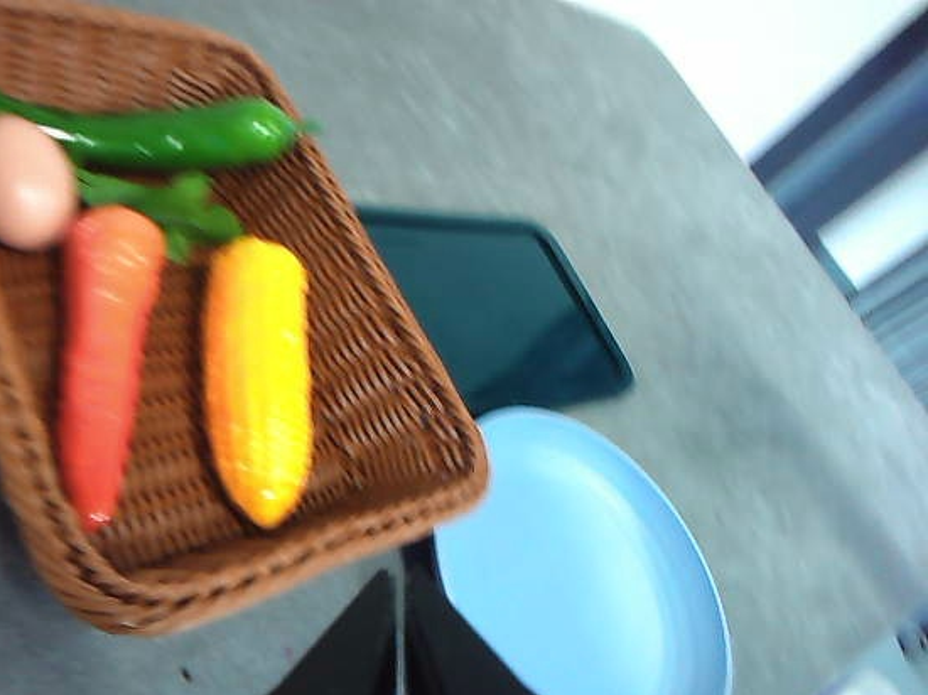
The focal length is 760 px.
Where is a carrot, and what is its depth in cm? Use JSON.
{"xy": [102, 371], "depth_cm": 29.5}
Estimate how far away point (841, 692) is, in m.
0.51
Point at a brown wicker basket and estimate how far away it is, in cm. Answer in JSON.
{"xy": [372, 422], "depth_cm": 37.1}
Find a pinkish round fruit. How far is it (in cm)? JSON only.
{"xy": [19, 183], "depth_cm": 31.3}
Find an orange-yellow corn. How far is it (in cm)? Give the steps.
Location: (257, 382)
Endpoints: (202, 384), (312, 380)
Span in the image = √((312 - 202)² + (384 - 380)²) = 110 px
Real span ≈ 4.6 cm
Distance from the camera = focal length × real span / span in the image = 760 × 4.6 / 110 = 31.8 cm
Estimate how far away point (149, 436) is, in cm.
32.3
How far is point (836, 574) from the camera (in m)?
0.59
